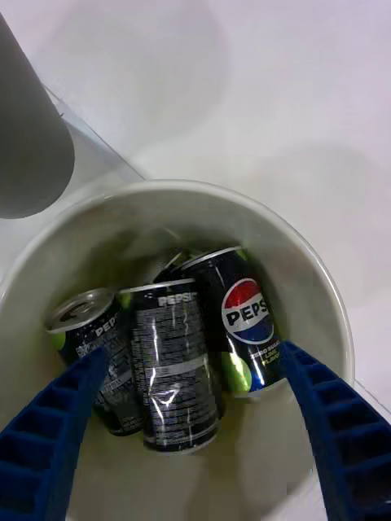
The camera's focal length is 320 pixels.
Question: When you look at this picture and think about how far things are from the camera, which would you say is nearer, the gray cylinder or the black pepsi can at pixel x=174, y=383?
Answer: The black pepsi can

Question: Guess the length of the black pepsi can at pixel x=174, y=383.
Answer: 10.8 cm

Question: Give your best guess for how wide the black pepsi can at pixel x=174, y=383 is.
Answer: 5.0 cm

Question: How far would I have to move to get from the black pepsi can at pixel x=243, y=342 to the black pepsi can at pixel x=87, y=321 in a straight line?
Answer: 10.9 cm

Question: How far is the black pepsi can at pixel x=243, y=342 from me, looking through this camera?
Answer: 22.8 cm

